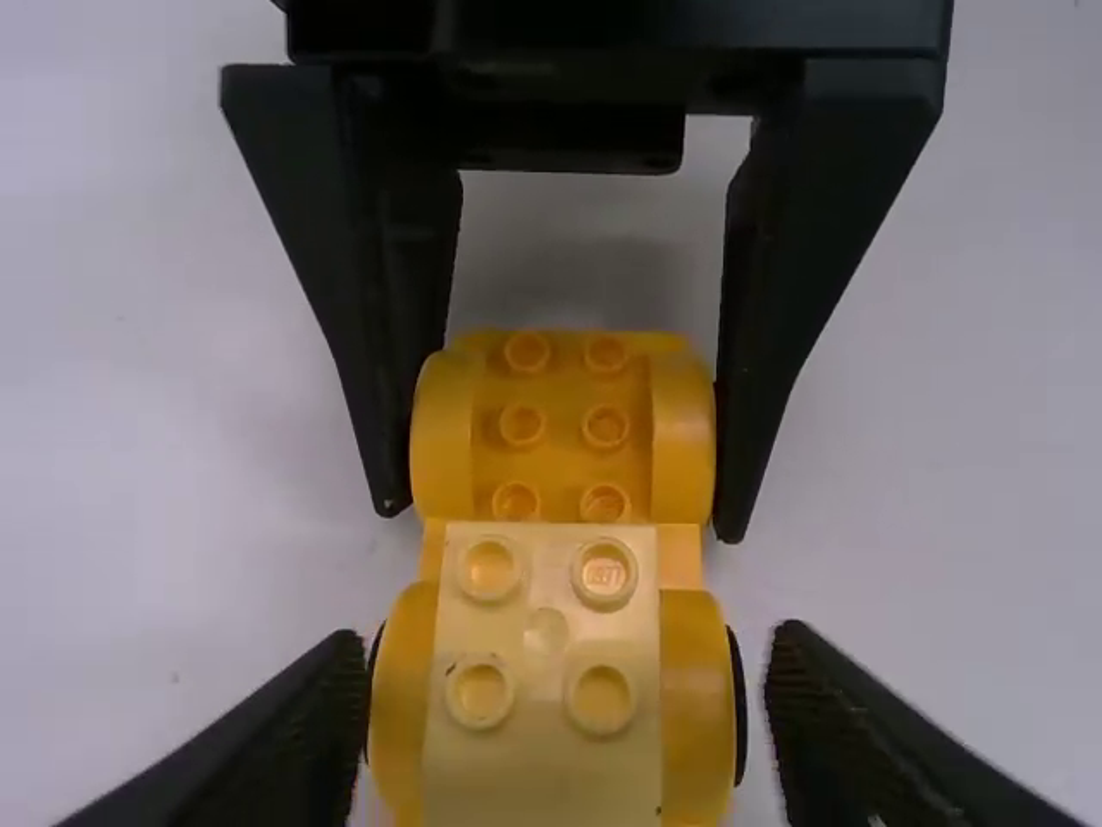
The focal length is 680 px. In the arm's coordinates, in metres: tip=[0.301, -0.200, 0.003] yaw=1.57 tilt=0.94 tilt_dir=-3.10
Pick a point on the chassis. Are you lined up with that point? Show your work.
Chassis: pixel (563, 440)
Spot straight below the gripper: (569, 664)
Offset right in the picture ≈ -0.001 m
Offset up in the picture ≈ 0.043 m
Picture right, in the arm's axes = (cos(yaw), sin(yaw)) = (cos(1.57), sin(1.57)) = (0.001, 1.000)
Picture up, in the arm's axes = (-sin(yaw), cos(yaw)) = (-1.000, 0.001)
Move = offset right × picture right + offset up × picture up = -0.001 × (0.001, 1.000) + 0.043 × (-1.000, 0.001) = (-0.043, -0.001) m
Target = tip + move = (0.301, -0.200) + (-0.043, -0.001) = (0.258, -0.201) m
Length of the move = √((-0.043)² + (-0.001)²) = 0.043 m
Lined up (within 0.02 m)? 0.043 ≥ 0.02, so no
